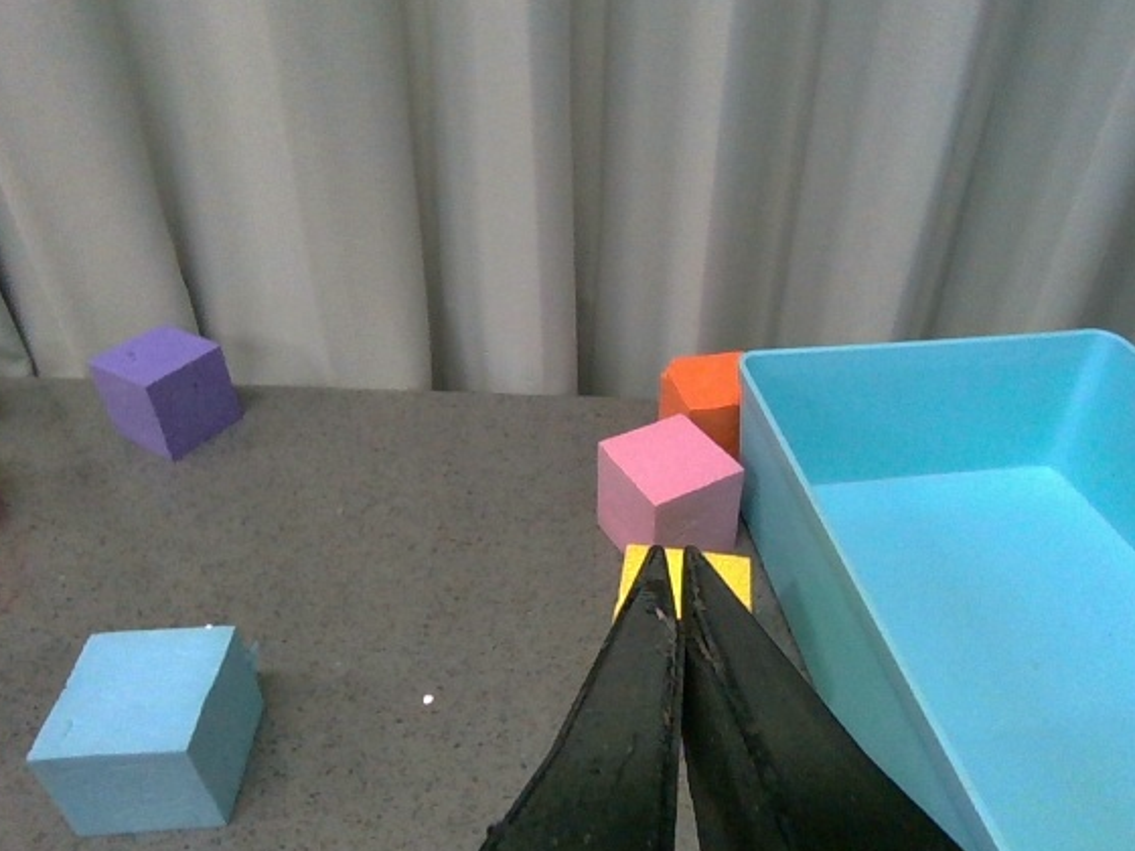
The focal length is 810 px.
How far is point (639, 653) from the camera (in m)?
0.079
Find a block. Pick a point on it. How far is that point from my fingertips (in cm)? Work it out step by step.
Where the fingertips would meet: at (650, 568), depth ≈ 10.0 cm
Block: at (142, 746), depth ≈ 30.0 cm
Ahead = object depth - fingertip depth = 30.0 - 10.0 = 20.0 cm
Right of the fingertips ≈ -17.5 cm
Down from the fingertips ≈ 11.3 cm
Distance = sqrt(ahead^2 + right^2 + down^2) = sqrt(20.0^2 + (-17.5)^2 + 11.3^2) = 28.9 cm
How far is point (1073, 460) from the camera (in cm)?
51.9
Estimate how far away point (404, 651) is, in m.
0.412
